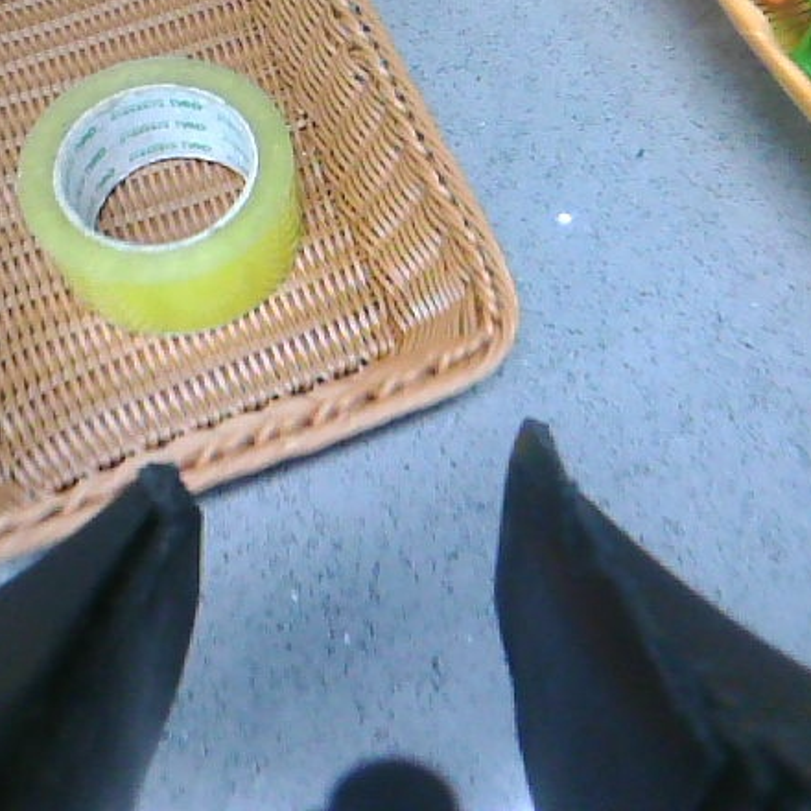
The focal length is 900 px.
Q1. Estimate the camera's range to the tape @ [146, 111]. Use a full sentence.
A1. Relative to the camera, the tape @ [146, 111] sits at a depth of 38.8 cm.

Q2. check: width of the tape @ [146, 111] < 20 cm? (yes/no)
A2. yes

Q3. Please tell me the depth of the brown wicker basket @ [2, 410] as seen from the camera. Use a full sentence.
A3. From the lens, the brown wicker basket @ [2, 410] is about 37.4 cm away.

